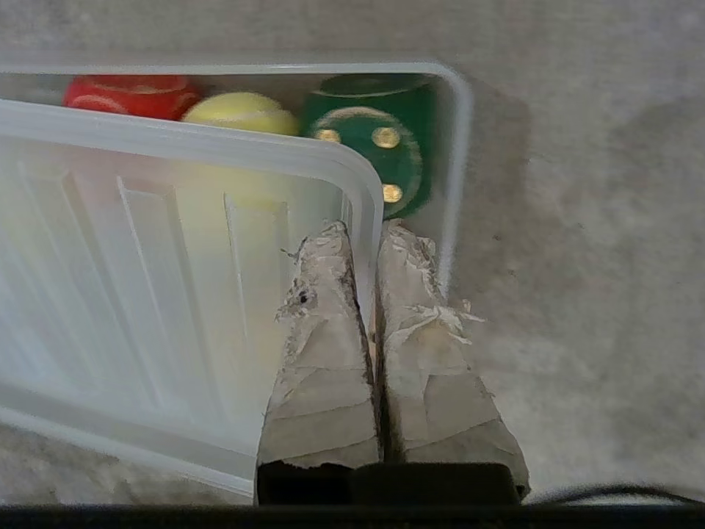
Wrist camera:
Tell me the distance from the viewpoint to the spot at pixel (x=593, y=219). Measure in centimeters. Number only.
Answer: 21.8
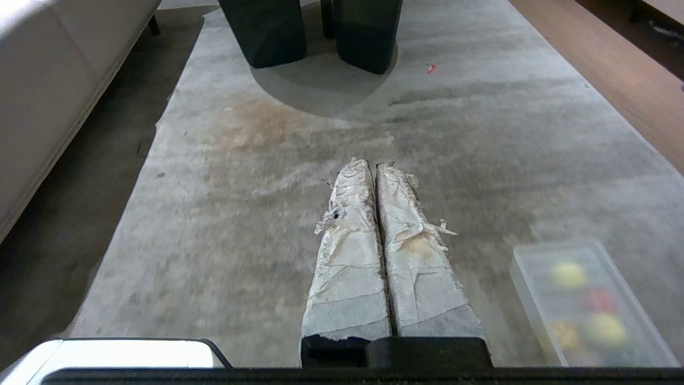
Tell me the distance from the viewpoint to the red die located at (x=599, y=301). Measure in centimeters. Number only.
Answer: 64.9
